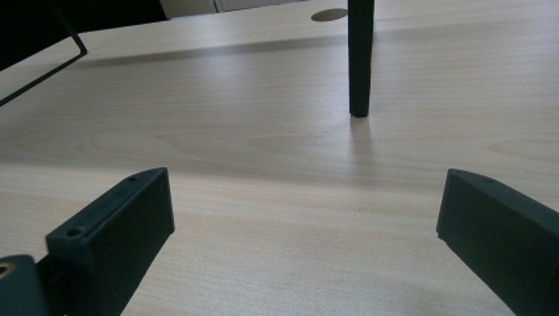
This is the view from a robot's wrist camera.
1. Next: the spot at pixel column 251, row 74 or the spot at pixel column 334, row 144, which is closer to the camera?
spot at pixel column 334, row 144
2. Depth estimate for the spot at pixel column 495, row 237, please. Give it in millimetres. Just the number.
75
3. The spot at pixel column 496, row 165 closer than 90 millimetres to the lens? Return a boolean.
False
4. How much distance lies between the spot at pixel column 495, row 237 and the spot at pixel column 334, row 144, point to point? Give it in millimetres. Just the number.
178
